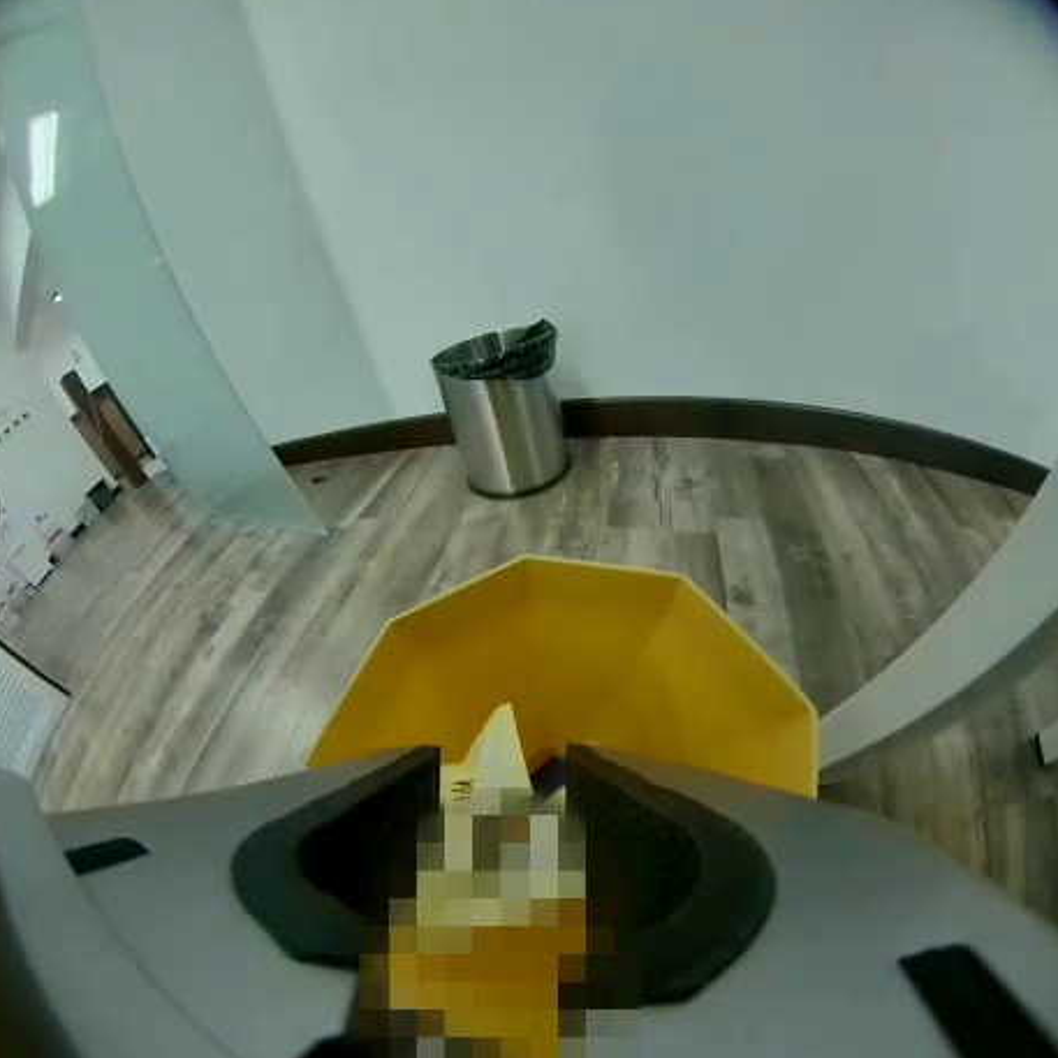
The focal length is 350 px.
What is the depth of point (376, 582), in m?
0.650
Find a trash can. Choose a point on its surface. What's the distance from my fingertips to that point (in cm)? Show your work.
Where the fingertips would meet: at (481, 738), depth ≈ 10.7 cm
Trash can: at (503, 415), depth ≈ 59.8 cm
Forward = object depth - fingertip depth = 59.8 - 10.7 = 49.1 cm
Right of the fingertips ≈ 0.7 cm
Down from the fingertips ≈ -34.1 cm
Straight-line distance = √(forward² + right² + down²) = √(49.1² + 0.7² + (-34.1)²) = 59.8 cm
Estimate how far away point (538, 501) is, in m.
0.702
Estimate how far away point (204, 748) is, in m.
0.476
